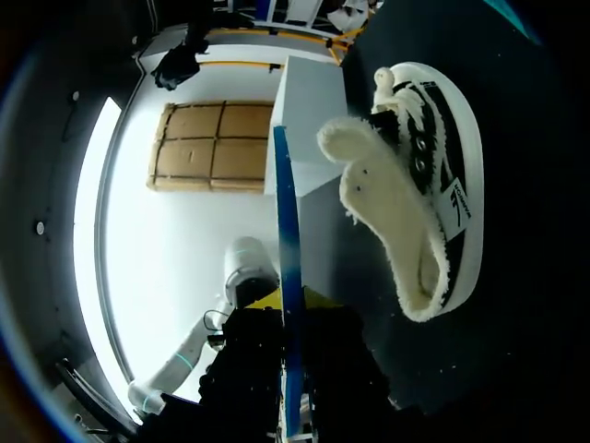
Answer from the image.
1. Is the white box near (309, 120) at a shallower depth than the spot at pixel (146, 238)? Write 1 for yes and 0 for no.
1
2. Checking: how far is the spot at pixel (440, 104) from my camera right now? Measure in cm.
10.5cm
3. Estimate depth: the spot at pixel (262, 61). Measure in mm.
1572mm
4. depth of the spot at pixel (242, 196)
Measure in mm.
1523mm
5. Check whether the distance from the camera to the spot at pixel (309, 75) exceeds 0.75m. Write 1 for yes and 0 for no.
0
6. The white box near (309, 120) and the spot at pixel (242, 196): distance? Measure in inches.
49.4in
